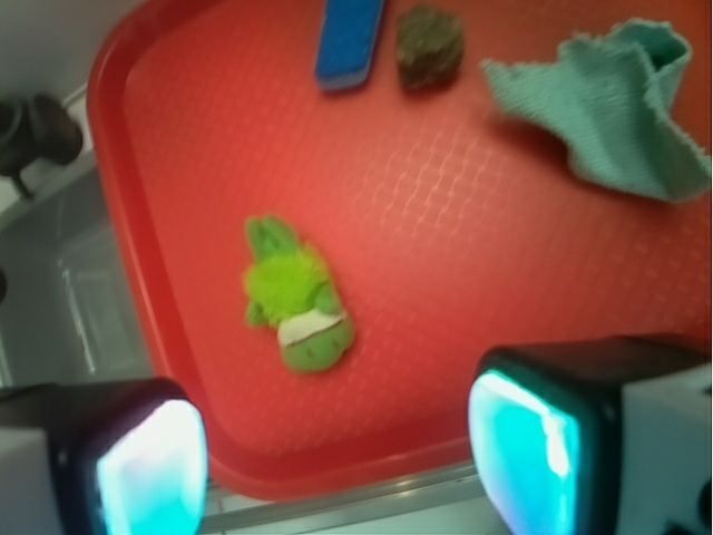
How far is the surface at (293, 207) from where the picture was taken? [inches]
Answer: ~7.6 inches
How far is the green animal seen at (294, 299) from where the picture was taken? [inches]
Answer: ~6.4 inches
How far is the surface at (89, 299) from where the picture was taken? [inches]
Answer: ~9.4 inches
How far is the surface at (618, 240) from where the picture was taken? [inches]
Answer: ~6.0 inches
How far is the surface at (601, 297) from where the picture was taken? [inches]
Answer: ~6.1 inches
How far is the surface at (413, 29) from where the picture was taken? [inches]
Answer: ~6.0 inches
